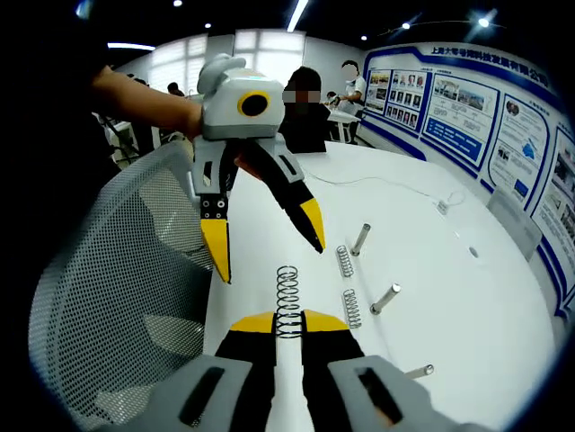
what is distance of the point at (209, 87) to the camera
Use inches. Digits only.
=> 4.8
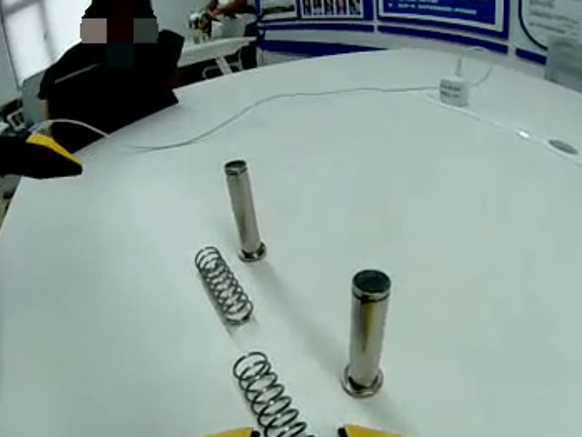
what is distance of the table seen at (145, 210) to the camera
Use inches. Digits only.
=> 10.6
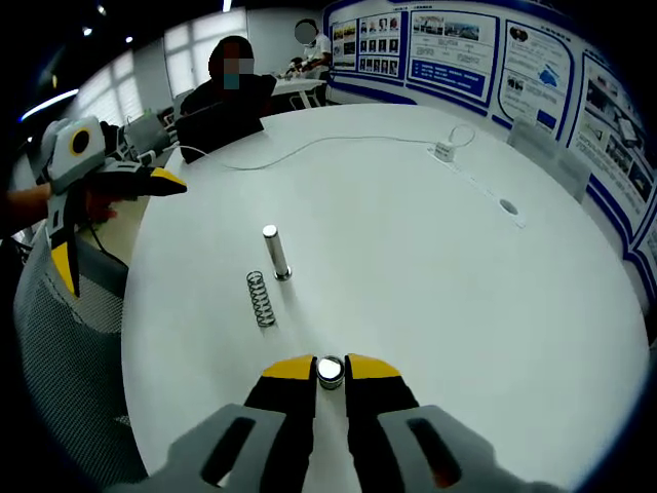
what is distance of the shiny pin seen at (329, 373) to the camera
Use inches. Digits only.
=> 3.5
